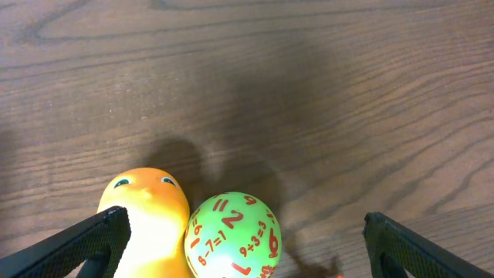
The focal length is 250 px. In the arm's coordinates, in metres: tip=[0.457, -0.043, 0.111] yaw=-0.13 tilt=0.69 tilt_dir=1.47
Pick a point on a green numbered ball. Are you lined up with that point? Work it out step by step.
Green numbered ball: pixel (232, 243)
Going straight down, the gripper lands at: (247, 220)
Gap right in the picture ≈ -0.008 m
Gap up in the picture ≈ -0.012 m
Picture right, in the arm's axes = (cos(yaw), sin(yaw)) = (cos(-0.13), sin(-0.13)) = (0.992, -0.130)
Picture up, in the arm's axes = (-sin(yaw), cos(yaw)) = (0.130, 0.992)
Move = gap right * picture right + gap up * picture up = -0.008 * (0.992, -0.130) + (-0.012) * (0.130, 0.992) = (-0.009, -0.011) m
Goal = tip + move = (0.457, -0.043) + (-0.009, -0.011) = (0.448, -0.054) m
Length of the move = sqrt((-0.009)^2 + (-0.011)^2) = 0.014 m
Lined up (within 0.02 m)? 0.014 < 0.02, so yes
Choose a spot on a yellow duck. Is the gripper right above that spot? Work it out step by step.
Yellow duck: pixel (144, 190)
Going straight down, the gripper lands at: (247, 220)
Gap right in the picture ≈ -0.064 m
Gap up in the picture ≈ 0.018 m
Picture right, in the arm's axes = (cos(yaw), sin(yaw)) = (cos(-0.13), sin(-0.13)) = (0.992, -0.130)
Picture up, in the arm's axes = (-sin(yaw), cos(yaw)) = (0.130, 0.992)
Move = gap right * picture right + gap up * picture up = -0.064 * (0.992, -0.130) + 0.018 * (0.130, 0.992) = (-0.061, 0.026) m
Goal = tip + move = (0.457, -0.043) + (-0.061, 0.026) = (0.396, -0.017) m
Length of the move = sqrt((-0.061)^2 + 0.026^2) = 0.066 m
Lined up (within 0.02 m)? 0.066 >= 0.02, so no
